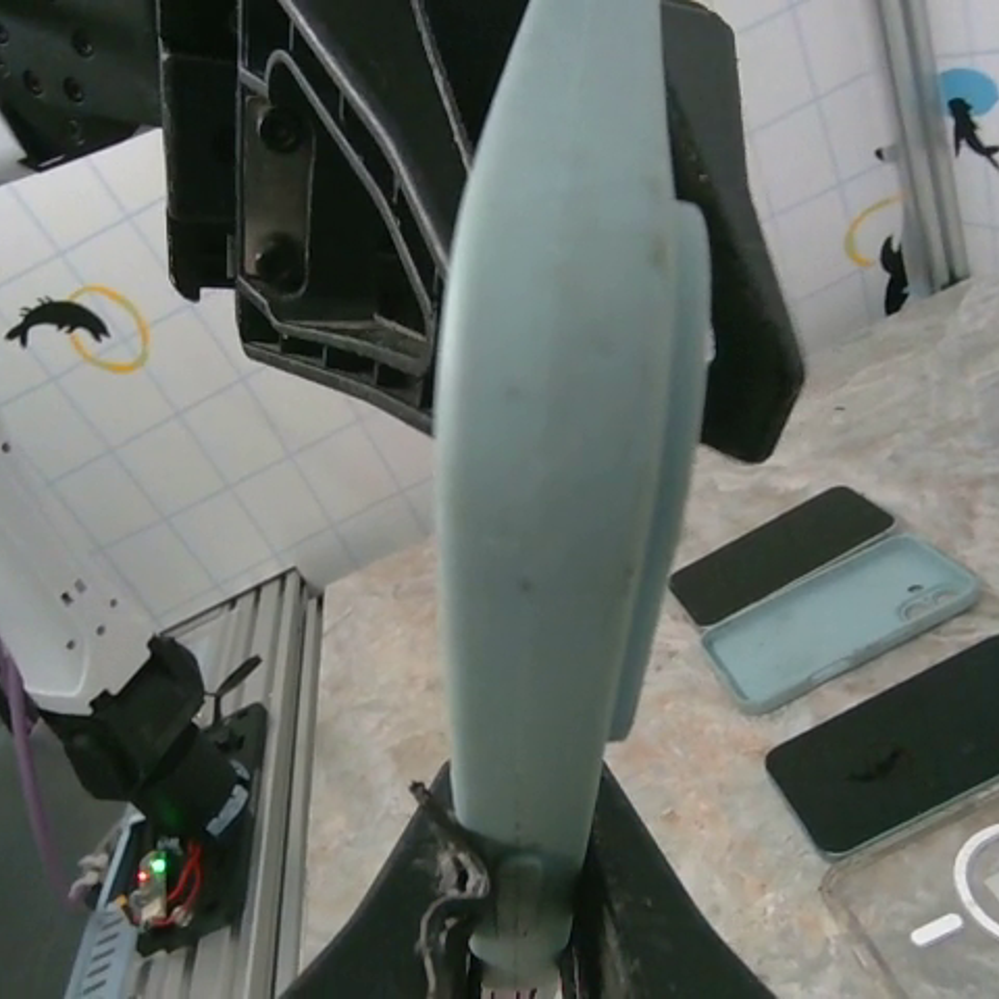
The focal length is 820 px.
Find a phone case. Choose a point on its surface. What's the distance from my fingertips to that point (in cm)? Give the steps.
Where the fingertips would meet: at (524, 798), depth ≈ 9.5 cm
Phone case: at (900, 587), depth ≈ 47.5 cm
Forward = object depth - fingertip depth = 47.5 - 9.5 = 38.0 cm
Right of the fingertips ≈ 22.8 cm
Down from the fingertips ≈ 1.6 cm
Distance = √(forward² + right² + down²) = √(38.0² + 22.8² + 1.6²) = 44.3 cm
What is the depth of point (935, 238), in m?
0.796
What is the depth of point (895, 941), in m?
0.327
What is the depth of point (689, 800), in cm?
42.4
